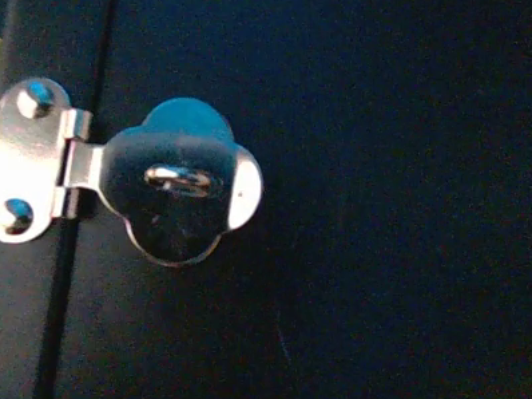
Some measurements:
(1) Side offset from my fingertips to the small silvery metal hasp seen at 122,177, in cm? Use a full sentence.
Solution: The side-to-side move that centers the gripper on the small silvery metal hasp seen at 122,177 is 1.4 centimeters left.
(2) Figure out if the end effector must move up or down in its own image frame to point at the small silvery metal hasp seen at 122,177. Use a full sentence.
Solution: In the camera picture, the vertical way to aim at the small silvery metal hasp seen at 122,177 is up.
